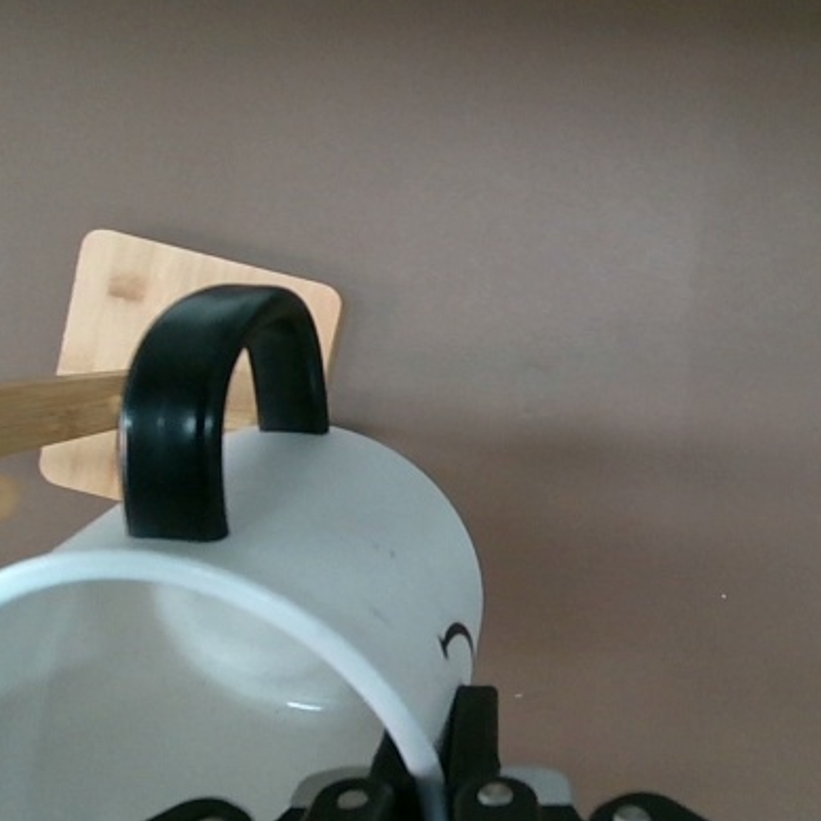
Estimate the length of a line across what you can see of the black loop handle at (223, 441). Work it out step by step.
Physical size: about 4.3 cm
Edges: (223, 285), (223, 539)
Size in pixels = 539 - 285 = 254 px
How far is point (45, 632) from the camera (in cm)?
15.2
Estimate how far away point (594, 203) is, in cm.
48.8
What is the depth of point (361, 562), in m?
0.14
